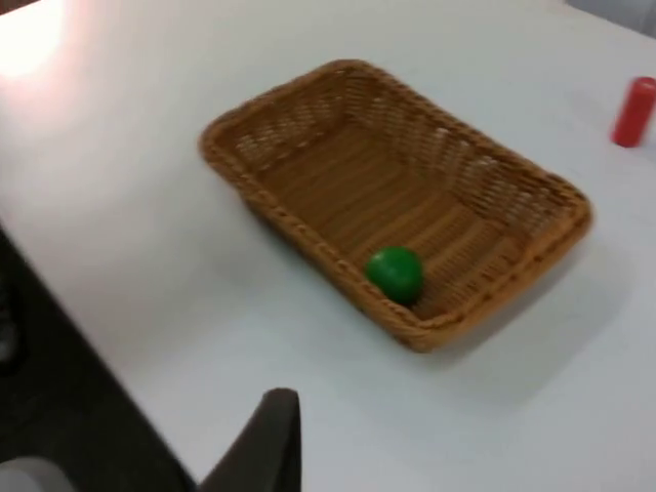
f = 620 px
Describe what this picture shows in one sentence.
A brown woven basket with a round green object inside sits on a white table, with a small red cylinder off to the side and a dark gripper finger at the bottom edge.
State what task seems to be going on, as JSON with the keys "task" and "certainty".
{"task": "moving objects into or out of a basket", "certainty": "medium"}
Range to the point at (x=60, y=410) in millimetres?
1233
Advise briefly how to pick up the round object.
Grip it gently from above on opposite sides.
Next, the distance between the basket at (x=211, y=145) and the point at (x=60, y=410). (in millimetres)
912
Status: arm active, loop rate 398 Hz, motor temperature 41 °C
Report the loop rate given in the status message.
398 Hz
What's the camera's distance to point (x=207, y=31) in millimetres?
769
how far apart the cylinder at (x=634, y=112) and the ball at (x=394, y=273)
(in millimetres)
299
